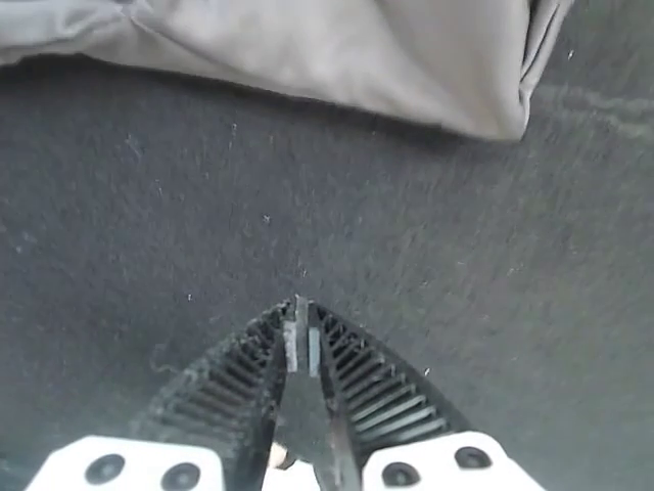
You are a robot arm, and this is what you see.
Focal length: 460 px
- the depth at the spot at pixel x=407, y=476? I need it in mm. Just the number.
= 75
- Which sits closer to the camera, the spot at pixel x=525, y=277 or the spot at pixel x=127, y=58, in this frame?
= spot at pixel x=127, y=58
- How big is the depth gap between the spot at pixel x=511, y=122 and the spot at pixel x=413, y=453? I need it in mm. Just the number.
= 120
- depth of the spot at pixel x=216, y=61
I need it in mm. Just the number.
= 191
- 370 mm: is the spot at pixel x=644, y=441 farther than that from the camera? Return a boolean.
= False
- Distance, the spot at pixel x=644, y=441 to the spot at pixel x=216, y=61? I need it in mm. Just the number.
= 309
